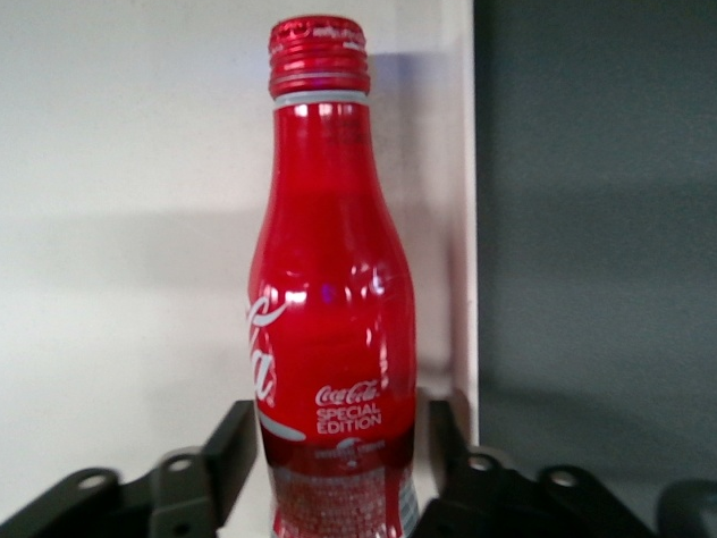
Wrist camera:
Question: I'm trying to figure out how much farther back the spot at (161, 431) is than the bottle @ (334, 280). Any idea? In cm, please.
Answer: 8.3

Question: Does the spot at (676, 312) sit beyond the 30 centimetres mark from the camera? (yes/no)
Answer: no

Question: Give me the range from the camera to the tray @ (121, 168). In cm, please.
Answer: 17.8

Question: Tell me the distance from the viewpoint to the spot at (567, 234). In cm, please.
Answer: 15.2

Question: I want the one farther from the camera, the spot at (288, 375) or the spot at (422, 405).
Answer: spot at (422, 405)

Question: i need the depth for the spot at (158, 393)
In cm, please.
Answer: 19.4

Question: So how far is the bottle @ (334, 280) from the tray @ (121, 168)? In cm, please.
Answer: 11.9

